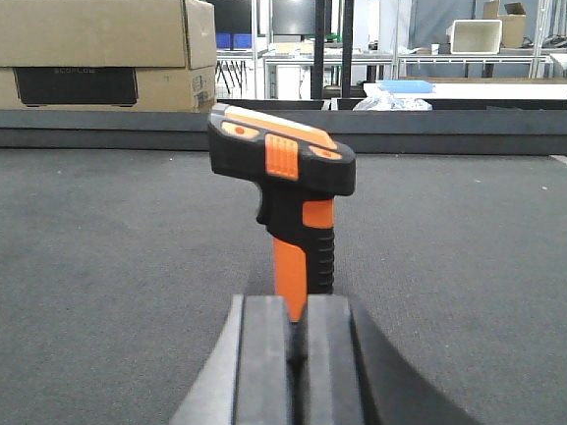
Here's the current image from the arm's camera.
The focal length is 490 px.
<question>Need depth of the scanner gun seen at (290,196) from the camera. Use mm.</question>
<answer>about 330 mm</answer>
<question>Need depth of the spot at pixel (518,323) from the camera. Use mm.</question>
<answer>about 411 mm</answer>
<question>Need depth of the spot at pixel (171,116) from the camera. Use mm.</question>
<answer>about 980 mm</answer>
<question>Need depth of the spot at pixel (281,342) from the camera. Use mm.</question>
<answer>about 98 mm</answer>
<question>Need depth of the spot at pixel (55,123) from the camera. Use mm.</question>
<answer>about 1005 mm</answer>
